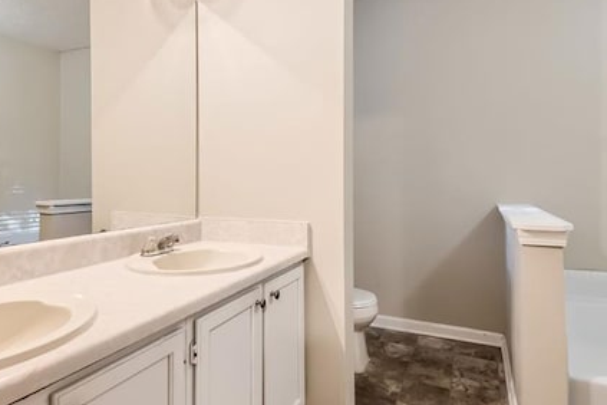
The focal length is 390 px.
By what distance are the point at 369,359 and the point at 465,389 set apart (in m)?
0.56

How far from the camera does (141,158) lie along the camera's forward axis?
169cm

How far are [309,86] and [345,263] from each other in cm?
74

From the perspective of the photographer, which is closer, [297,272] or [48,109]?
[48,109]

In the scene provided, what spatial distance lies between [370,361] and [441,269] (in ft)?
2.68

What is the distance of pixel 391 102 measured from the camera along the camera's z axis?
2888mm

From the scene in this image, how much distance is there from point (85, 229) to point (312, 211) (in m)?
0.87

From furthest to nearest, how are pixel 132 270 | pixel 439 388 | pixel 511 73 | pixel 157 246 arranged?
pixel 511 73 → pixel 439 388 → pixel 157 246 → pixel 132 270

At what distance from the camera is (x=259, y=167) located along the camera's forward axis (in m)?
1.74

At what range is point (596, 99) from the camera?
2.42 m

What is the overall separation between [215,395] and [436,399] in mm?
1383

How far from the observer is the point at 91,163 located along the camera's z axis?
1431mm

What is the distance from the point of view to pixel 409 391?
2166 millimetres

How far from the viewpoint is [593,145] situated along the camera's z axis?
8.00ft

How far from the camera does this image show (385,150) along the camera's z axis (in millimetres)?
2923

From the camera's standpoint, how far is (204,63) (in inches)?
72.2

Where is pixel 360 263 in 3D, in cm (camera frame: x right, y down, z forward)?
(42, 45, 304)

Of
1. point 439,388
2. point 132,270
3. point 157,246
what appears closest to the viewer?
point 132,270

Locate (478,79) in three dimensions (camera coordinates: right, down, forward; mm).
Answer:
(1155, -824, 2676)

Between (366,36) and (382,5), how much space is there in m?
0.25

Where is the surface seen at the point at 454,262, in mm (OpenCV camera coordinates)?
(1019, 401, 2806)

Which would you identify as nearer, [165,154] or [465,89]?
[165,154]

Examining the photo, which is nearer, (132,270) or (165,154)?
(132,270)
